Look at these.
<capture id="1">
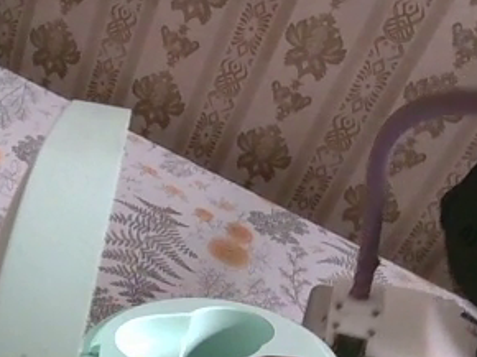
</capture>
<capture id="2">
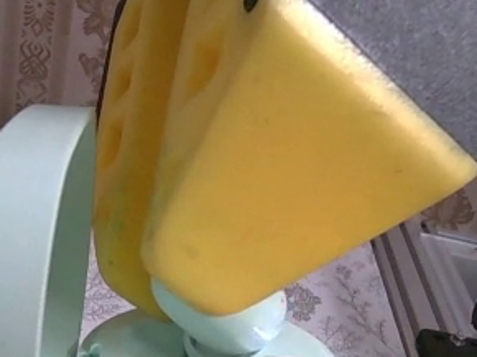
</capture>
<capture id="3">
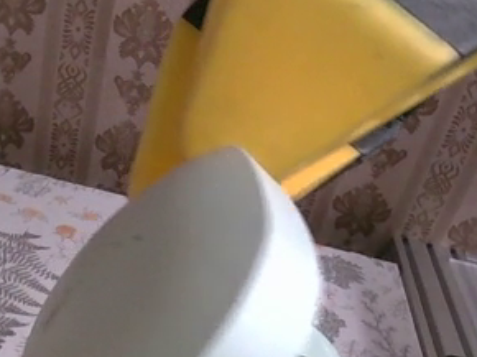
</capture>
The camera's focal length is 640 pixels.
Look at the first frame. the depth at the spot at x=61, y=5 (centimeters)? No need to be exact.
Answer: 76 centimetres.
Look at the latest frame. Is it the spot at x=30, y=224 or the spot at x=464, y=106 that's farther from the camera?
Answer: The spot at x=464, y=106.
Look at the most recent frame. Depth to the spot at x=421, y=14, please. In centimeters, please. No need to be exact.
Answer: 9 centimetres.
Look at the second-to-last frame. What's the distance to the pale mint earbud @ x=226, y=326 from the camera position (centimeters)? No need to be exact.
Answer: 9 centimetres.
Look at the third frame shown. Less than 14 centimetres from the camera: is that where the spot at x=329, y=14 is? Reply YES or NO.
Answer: YES.
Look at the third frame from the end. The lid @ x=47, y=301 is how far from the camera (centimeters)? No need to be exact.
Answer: 6 centimetres.
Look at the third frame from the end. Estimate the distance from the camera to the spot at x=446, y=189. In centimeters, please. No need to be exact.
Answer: 73 centimetres.
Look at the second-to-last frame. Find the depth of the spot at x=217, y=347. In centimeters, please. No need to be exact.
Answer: 9 centimetres.
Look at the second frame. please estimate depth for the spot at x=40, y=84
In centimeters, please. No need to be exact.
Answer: 69 centimetres.
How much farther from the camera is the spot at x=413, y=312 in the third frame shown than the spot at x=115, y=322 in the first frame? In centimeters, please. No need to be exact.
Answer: 54 centimetres.
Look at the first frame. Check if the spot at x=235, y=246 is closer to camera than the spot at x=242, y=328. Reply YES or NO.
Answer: NO.
